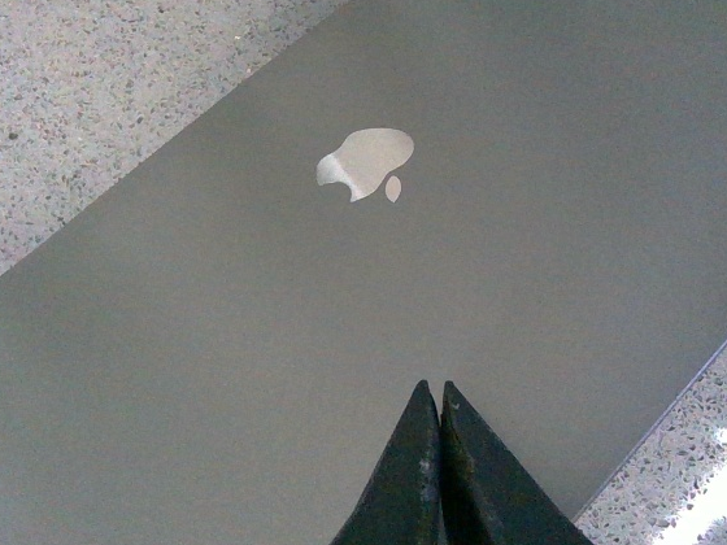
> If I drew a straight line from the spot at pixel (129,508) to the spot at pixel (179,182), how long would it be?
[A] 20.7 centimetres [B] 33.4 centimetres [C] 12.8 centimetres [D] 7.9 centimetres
C
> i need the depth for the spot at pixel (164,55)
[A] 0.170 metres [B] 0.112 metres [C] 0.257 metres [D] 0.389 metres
C
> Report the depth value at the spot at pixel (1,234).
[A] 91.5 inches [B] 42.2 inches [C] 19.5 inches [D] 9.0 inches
D
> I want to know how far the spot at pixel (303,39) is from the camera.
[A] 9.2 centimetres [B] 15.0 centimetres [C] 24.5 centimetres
C
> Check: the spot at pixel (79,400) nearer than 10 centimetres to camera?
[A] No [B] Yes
A
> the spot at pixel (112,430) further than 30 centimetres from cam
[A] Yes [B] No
B
